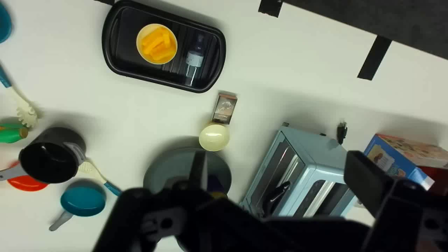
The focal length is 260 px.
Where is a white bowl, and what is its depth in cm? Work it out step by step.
Location: (147, 30)
Opposite edges: (137, 34), (175, 53)
Size in pixels = √((175 − 137)² + (53 − 34)²) = 42 px
True size ≈ 8.5 cm
Depth = focal length × true size ÷ size in pixels = 260 × 8.5 ÷ 42 = 52.6 cm
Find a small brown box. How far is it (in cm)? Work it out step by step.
Location: (224, 108)
Opposite edges: (220, 124), (229, 92)
Size in pixels = √((229 − 220)² + (124 − 92)²) = 33 px
True size ≈ 8.6 cm
Depth = focal length × true size ÷ size in pixels = 260 × 8.6 ÷ 33 = 67.8 cm
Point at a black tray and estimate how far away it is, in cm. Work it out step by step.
Location: (122, 46)
Opposite edges: (102, 30), (223, 67)
Size in pixels = √((223 − 102)² + (67 − 30)²) = 127 px
True size ≈ 25.9 cm
Depth = focal length × true size ÷ size in pixels = 260 × 25.9 ÷ 127 = 53.0 cm
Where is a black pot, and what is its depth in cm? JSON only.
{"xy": [52, 161], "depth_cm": 63.8}
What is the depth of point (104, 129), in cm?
64.4
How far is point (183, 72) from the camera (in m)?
0.600
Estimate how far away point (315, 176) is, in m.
0.563
